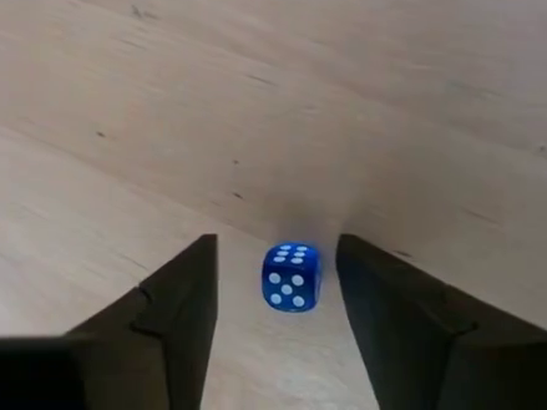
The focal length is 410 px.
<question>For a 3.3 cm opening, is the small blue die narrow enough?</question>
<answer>Yes.</answer>
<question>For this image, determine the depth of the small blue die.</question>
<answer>9.7 cm.</answer>
